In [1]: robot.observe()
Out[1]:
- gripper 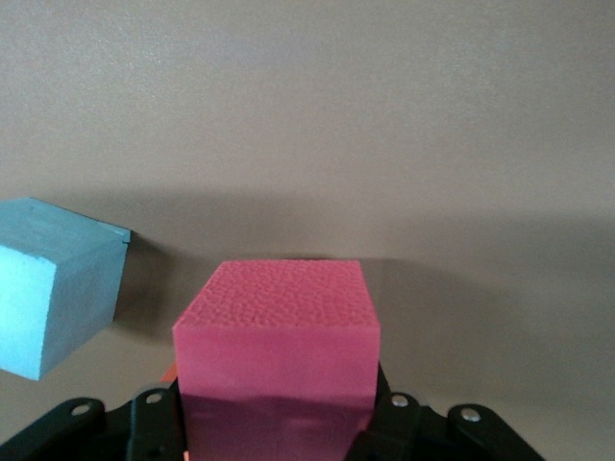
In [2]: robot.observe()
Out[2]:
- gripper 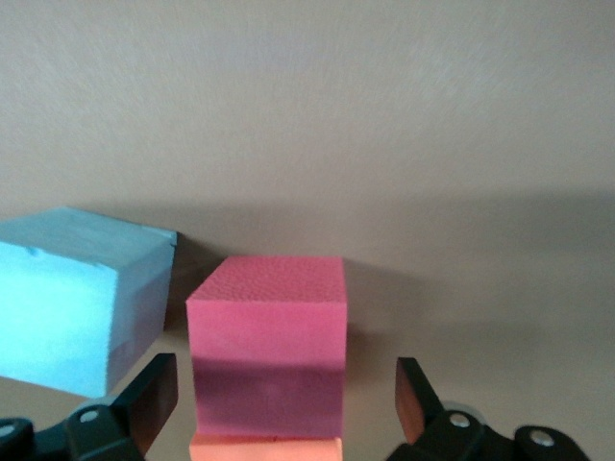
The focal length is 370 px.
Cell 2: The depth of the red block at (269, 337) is 13.4 cm.
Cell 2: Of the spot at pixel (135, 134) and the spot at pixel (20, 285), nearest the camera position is the spot at pixel (20, 285).
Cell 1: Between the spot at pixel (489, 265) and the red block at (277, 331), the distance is 13.6 cm.
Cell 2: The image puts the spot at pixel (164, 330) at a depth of 20.6 cm.
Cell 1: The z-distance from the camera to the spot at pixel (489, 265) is 19.6 cm.
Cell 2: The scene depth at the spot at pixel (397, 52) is 16.6 cm.
